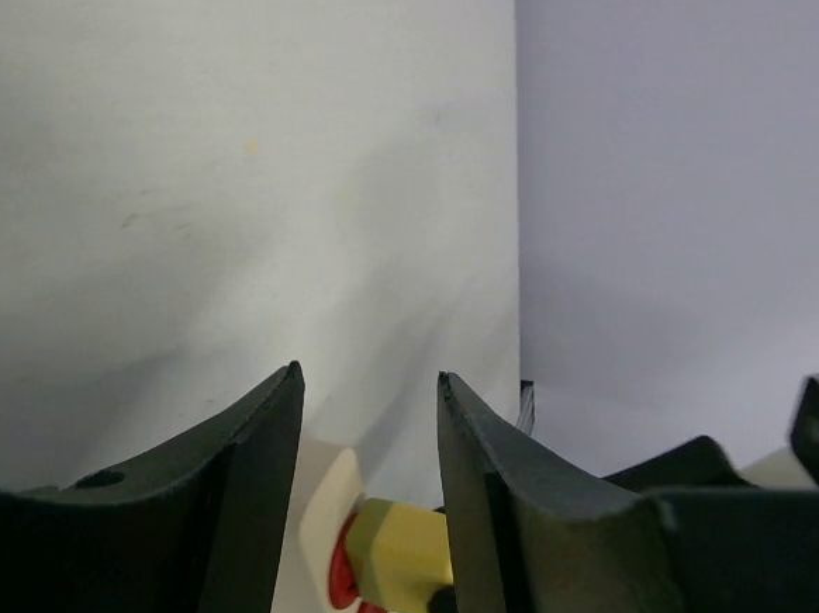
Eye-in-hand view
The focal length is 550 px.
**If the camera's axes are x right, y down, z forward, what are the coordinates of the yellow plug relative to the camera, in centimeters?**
(0.4, 9.0, 20.8)

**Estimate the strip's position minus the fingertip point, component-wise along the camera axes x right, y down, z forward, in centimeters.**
(-2.0, 5.0, 5.3)

